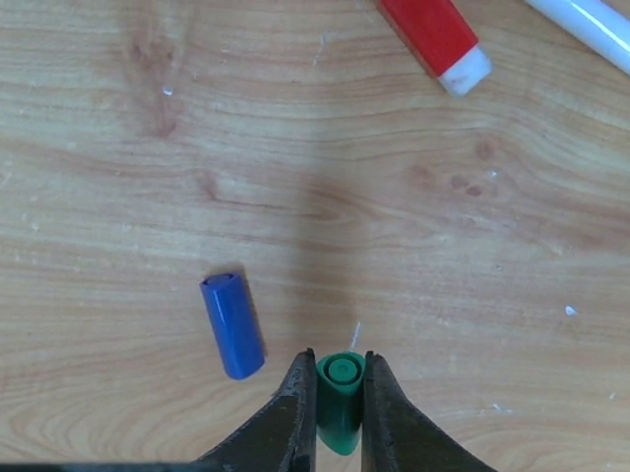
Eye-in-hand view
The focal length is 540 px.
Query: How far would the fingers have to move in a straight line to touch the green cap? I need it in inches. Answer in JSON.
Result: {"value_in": 0.8}
